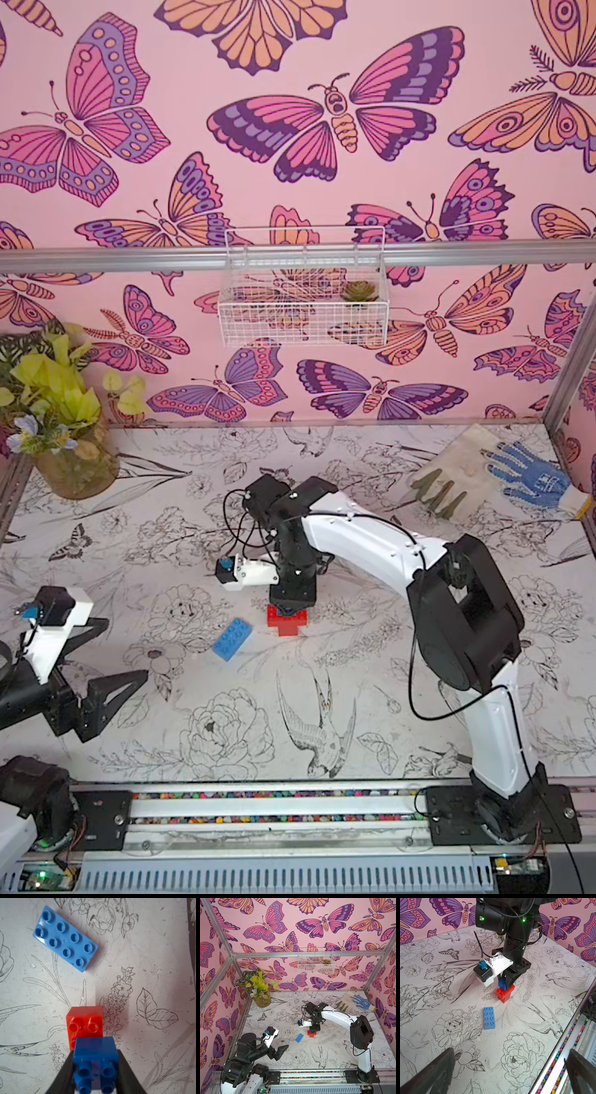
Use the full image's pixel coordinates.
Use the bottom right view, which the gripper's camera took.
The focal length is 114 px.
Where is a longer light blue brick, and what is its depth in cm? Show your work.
Pixel: (489, 1018)
Edge pixels: (488, 1007), (490, 1029)
Apparent size = √((490 - 488)² + (1029 - 1007)²) = 22 px
Physical size ≈ 6.7 cm
Depth = focal length × physical size / apparent size = 114 × 6.7 / 22 = 34.7 cm
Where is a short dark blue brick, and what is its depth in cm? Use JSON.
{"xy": [502, 983], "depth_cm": 36.8}
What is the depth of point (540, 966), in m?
0.580
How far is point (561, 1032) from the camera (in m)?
0.393
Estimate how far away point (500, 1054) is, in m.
0.321
